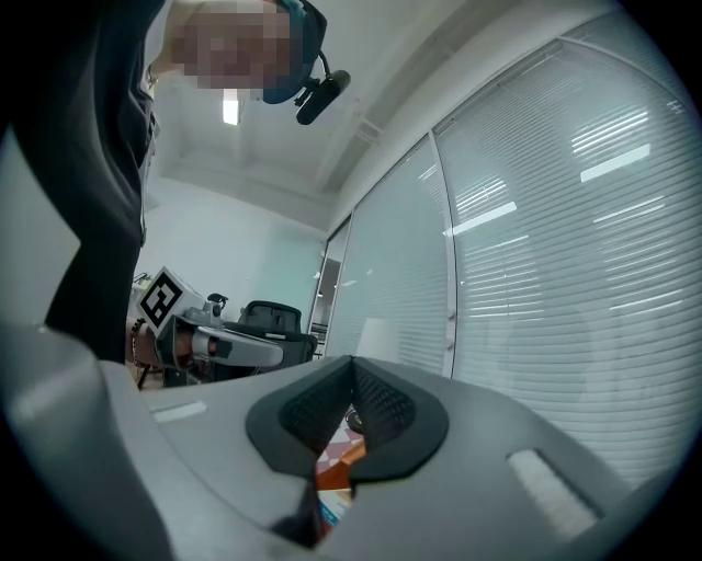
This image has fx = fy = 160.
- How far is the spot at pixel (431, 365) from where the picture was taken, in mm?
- About 505 millimetres from the camera.
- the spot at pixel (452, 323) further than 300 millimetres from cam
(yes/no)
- yes
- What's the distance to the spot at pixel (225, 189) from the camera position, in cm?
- Its depth is about 203.7 centimetres.
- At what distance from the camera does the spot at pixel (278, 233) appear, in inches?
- The depth is 89.3 inches.
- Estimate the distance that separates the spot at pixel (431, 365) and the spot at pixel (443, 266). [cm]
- approx 36.8 centimetres
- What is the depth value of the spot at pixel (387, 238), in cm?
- Around 100.9 centimetres.
